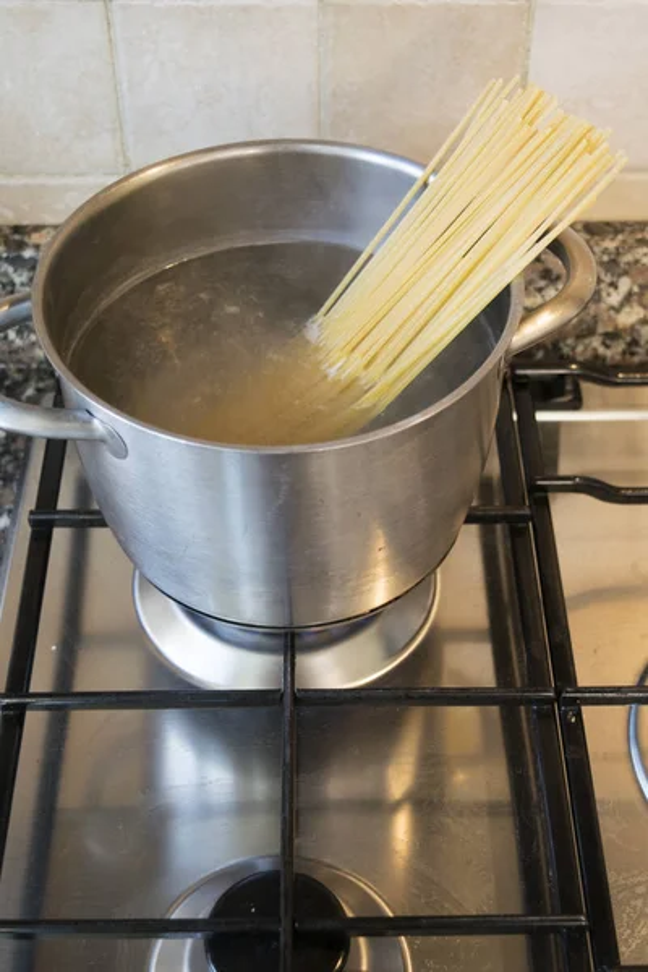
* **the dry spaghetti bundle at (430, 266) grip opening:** 2.3 in
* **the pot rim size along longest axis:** 9.1 in
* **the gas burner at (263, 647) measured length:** 5.3 in
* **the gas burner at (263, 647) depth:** 31.9 in
